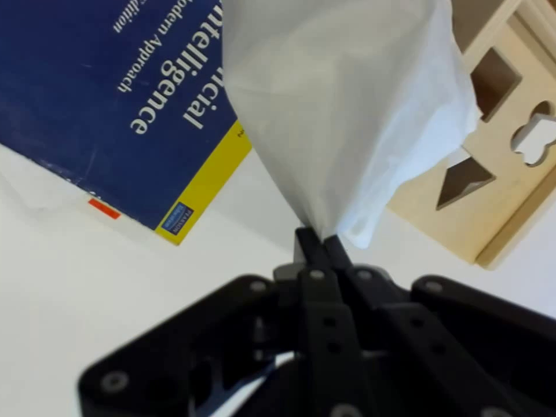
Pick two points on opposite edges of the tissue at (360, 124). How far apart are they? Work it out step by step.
Real span ≈ 8.8 cm
Opposite edges: (241, 124), (476, 124)
Span in pixels = 476 - 241 = 235 px
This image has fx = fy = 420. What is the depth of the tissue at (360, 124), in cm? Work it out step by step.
Distance = focal length · real span / span in pixels = 420 · 8.8 / 235 = 15.7 cm
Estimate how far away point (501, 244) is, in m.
0.322
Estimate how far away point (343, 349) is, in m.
0.089
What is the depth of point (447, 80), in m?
0.153
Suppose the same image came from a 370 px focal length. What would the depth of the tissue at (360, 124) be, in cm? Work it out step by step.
Distance = focal length · real span / span in pixels = 370 · 8.8 / 235 = 13.9 cm
